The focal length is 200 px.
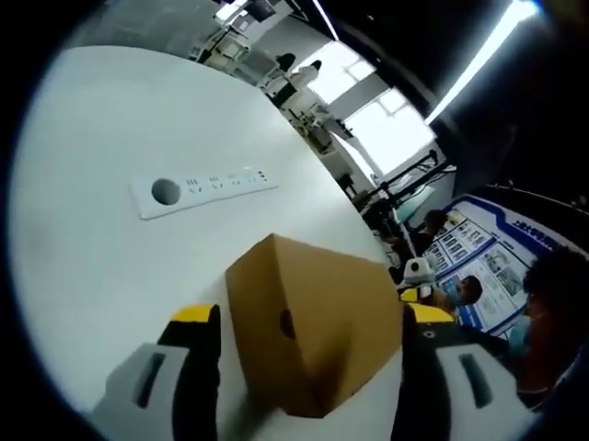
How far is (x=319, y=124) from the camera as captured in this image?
396.9 centimetres

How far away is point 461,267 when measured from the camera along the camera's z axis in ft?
6.497

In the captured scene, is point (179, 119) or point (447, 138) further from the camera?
point (447, 138)

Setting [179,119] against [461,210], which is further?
[461,210]

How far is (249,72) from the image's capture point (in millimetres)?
1824

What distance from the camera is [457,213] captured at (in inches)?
128.29

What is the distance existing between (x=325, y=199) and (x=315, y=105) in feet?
13.975

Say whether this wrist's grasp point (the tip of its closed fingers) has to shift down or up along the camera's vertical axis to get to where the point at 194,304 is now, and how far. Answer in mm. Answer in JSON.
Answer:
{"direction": "down", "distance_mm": 38}

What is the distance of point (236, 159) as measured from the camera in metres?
0.385

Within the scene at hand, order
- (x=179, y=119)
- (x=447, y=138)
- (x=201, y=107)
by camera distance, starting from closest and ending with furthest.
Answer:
(x=179, y=119), (x=201, y=107), (x=447, y=138)

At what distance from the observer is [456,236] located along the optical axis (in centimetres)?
264.6

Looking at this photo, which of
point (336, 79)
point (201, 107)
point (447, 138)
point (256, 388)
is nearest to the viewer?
point (256, 388)

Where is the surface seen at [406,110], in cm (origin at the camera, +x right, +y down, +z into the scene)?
(242.6, -280.1, 363.0)

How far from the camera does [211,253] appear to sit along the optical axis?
23.3cm

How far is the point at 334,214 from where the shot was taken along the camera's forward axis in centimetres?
67.9

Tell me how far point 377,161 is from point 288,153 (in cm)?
418.6

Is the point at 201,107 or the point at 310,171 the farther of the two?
the point at 310,171

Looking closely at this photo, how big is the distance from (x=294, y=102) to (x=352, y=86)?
1.526 m

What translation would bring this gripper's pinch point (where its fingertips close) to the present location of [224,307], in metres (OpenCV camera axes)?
(-0.098, 0.049, 0.081)

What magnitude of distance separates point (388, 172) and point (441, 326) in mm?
4752

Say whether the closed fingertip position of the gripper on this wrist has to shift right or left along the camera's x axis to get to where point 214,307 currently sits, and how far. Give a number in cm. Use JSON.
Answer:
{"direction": "left", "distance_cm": 5.4}

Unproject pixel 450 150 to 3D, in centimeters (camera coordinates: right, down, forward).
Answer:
(334.5, -175.7, 331.5)

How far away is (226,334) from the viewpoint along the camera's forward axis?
186 mm

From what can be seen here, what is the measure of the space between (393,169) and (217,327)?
4.807m

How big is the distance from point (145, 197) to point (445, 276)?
2.968 m

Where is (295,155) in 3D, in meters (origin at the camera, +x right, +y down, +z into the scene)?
(-0.040, -0.264, 0.696)

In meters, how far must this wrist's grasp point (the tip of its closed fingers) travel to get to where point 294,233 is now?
0.292
